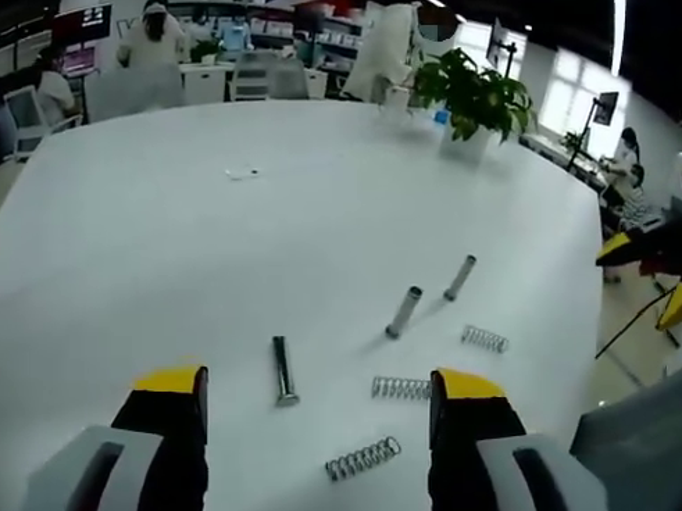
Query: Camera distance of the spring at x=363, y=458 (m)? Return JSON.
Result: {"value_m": 0.172}
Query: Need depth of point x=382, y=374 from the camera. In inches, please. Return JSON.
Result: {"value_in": 9.2}
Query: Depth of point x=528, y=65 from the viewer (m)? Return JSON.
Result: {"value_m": 3.739}
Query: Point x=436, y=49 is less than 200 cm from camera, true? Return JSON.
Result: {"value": false}
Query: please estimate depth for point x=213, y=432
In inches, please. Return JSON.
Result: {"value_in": 6.5}
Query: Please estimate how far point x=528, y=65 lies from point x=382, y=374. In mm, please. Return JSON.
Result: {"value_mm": 6045}
